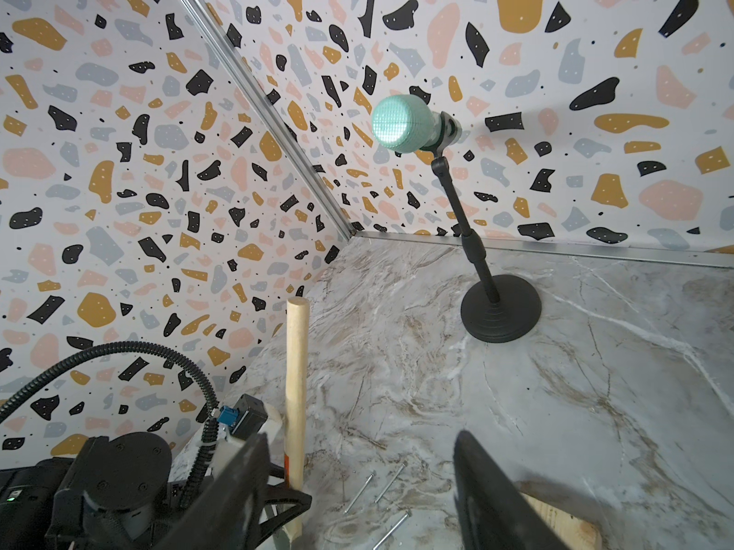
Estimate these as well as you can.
How far should the hand move laterally to line up with the round-based stand near (497, 323) (cm)?
Right 19.6 cm
how far do I still have to push forward to be even with the round-based stand near (497, 323)
Use cm.
About 31.1 cm
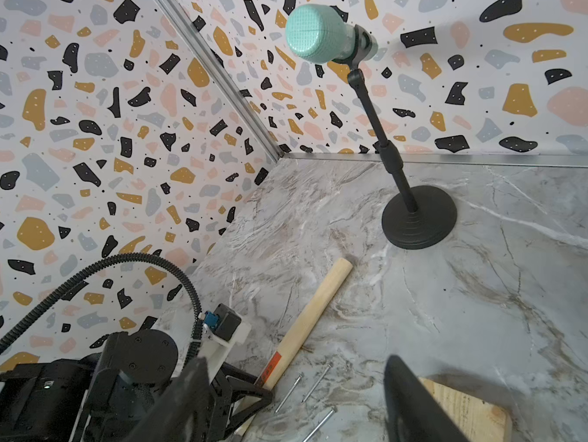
How far should the hand move laterally to line up with the round-based stand near (416, 230) (cm)?
Right 18.3 cm
how far do I still have to push forward to be even with the hammer near (335, 277)
Use cm.
About 31.9 cm
